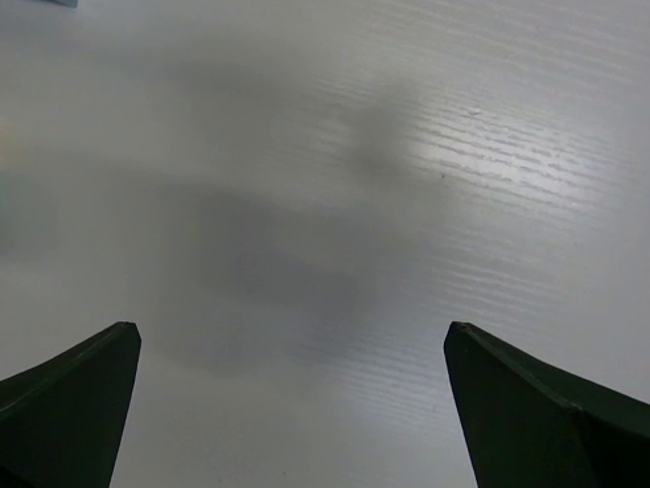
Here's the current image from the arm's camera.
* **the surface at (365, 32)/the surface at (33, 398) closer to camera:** The surface at (33, 398)
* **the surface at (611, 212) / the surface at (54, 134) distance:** 251 mm
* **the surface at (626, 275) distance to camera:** 227 mm
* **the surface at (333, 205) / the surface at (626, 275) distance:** 129 mm
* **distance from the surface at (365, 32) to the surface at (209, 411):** 194 mm
